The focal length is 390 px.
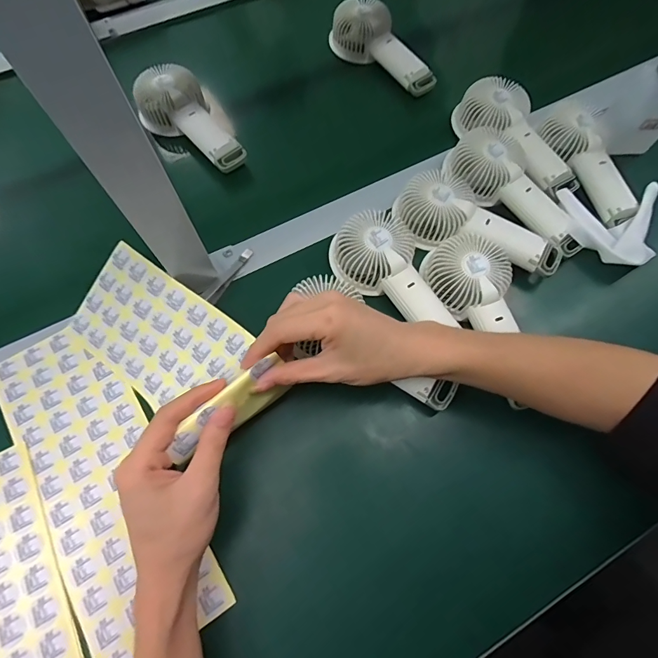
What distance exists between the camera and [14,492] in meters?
0.34

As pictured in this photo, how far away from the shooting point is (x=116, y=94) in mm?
212

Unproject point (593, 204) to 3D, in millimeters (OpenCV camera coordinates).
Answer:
(304, -143, 445)

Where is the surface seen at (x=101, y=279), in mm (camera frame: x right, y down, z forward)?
(-229, -50, 390)

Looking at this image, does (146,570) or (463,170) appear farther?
(463,170)

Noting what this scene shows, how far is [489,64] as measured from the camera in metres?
1.03

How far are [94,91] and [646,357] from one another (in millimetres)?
428

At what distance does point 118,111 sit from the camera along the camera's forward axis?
0.22 metres

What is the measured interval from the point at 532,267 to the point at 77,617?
51.6 centimetres

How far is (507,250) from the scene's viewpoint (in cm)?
40.4

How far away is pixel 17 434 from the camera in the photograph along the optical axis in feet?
1.17

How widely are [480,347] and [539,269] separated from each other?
15.1 cm

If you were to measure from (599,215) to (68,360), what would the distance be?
1.920ft

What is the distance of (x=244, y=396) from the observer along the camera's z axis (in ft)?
0.99

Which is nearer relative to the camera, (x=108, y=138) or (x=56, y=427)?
(x=108, y=138)

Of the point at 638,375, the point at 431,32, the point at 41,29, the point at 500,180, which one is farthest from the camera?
the point at 431,32

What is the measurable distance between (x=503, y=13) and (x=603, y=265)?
33.88 inches

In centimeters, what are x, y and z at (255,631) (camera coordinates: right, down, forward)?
(-6.1, 24.9, 31.9)

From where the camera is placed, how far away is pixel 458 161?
441 mm

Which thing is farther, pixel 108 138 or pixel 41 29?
pixel 108 138

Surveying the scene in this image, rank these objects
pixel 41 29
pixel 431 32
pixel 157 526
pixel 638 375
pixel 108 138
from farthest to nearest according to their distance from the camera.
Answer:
pixel 431 32 → pixel 638 375 → pixel 157 526 → pixel 108 138 → pixel 41 29

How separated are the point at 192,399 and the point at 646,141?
57.1 centimetres

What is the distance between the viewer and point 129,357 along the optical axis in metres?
0.38
